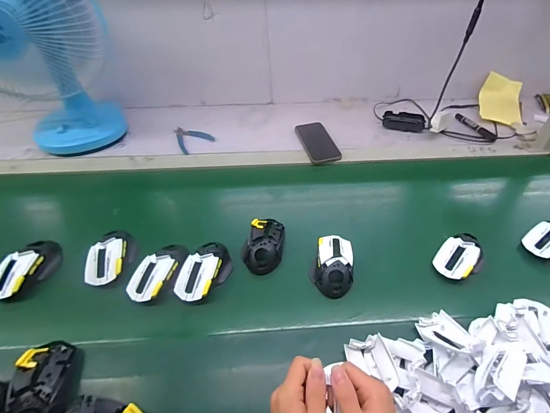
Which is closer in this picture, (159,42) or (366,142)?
(366,142)

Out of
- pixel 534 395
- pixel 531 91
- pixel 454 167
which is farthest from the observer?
pixel 531 91

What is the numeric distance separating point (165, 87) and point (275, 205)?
1.703 feet

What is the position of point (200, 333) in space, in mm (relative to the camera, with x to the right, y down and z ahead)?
(-108, 189, 506)

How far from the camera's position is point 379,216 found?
0.657m

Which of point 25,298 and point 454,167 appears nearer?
point 25,298

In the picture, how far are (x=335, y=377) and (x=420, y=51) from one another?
34.27 inches

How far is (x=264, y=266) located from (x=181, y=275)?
138 mm

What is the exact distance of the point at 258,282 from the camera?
1.901ft

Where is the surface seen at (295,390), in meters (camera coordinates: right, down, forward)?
(0.022, 0.192, 0.344)

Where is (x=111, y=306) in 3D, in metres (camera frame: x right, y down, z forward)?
(-0.256, 0.158, 0.557)

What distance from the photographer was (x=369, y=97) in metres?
0.973

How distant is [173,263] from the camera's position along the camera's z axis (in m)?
0.582

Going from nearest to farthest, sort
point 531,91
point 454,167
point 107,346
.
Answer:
point 107,346 → point 454,167 → point 531,91

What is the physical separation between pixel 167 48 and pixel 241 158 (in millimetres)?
420

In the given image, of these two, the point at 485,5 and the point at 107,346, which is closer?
the point at 107,346

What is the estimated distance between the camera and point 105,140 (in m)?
0.853

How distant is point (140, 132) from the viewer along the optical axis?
2.904 ft

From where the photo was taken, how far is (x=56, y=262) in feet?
2.025

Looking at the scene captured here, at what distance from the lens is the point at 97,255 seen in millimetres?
597

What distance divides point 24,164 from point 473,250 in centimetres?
94.7

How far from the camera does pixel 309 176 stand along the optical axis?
2.460 ft

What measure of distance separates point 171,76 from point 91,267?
60.3 cm
